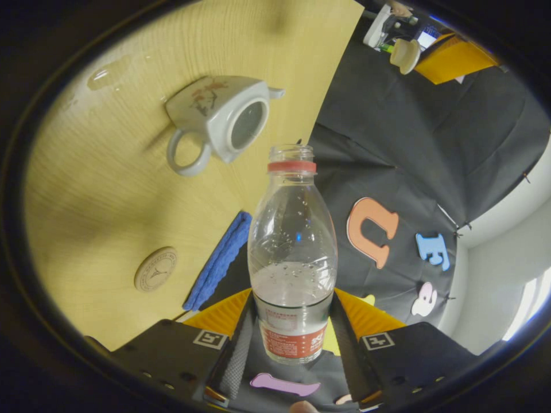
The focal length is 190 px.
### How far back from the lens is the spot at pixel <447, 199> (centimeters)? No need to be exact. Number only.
72

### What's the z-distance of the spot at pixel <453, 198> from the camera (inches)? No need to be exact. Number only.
28

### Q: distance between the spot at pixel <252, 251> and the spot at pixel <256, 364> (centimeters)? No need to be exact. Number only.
59

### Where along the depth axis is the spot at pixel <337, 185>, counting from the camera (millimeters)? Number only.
797

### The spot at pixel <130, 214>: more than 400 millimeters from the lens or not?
Nope.

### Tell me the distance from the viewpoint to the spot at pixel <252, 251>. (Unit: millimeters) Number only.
105

